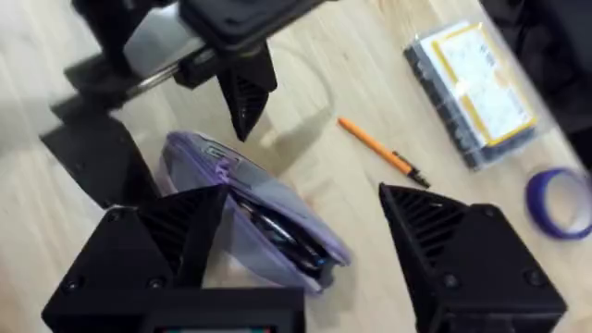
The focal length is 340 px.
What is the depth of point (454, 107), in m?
0.442
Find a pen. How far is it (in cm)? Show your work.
Location: (379, 149)
Endpoints: (338, 118), (430, 185)
Apparent size = √((430 - 338)² + (185 - 118)²) = 114 px
Actual size ≈ 14.7 cm
Distance = focal length · actual size / apparent size = 340 · 14.7 / 114 = 43.8 cm
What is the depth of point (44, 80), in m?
0.376
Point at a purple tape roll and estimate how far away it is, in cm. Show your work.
Location: (560, 198)
Endpoints: (558, 167), (558, 239)
Apparent size = 239 - 167 = 72 px
Actual size ≈ 9.6 cm
Distance = focal length · actual size / apparent size = 340 · 9.6 / 72 = 45.3 cm
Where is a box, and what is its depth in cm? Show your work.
Location: (472, 84)
Endpoints: (440, 29), (509, 152)
Apparent size = √((509 - 440)² + (152 - 29)²) = 141 px
Actual size ≈ 18.8 cm
Distance = focal length · actual size / apparent size = 340 · 18.8 / 141 = 45.3 cm
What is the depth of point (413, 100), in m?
0.470
